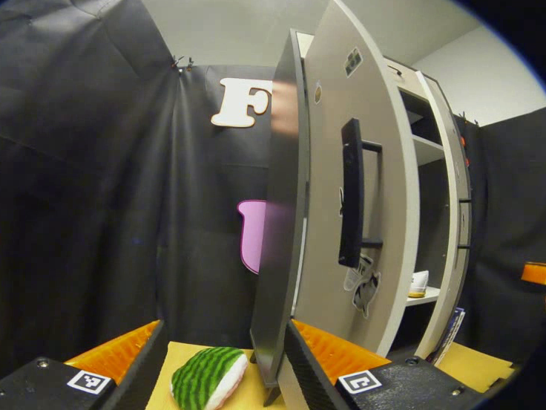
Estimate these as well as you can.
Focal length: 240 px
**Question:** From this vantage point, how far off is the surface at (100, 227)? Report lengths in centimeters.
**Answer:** 49.2 centimeters

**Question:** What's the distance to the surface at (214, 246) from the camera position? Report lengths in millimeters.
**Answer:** 790 millimeters

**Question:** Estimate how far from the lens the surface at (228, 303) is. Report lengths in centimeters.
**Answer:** 76.5 centimeters

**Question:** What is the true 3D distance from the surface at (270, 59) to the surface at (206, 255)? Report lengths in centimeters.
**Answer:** 112.5 centimeters

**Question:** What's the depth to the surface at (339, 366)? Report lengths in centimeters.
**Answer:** 8.3 centimeters

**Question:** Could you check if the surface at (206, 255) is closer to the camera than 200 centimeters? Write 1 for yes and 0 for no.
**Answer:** 1

